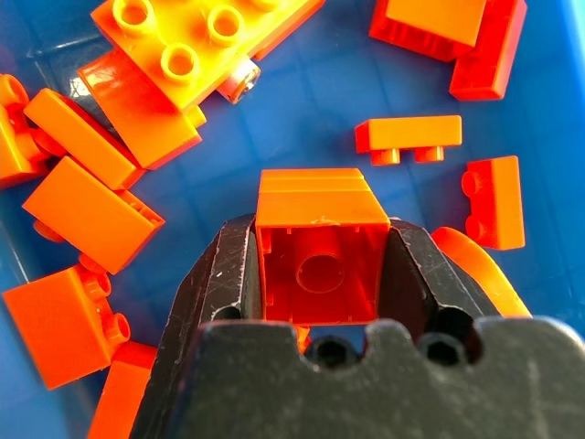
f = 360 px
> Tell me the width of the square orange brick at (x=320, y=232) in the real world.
Roughly 0.032 metres
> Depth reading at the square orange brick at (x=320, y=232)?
Roughly 0.092 metres
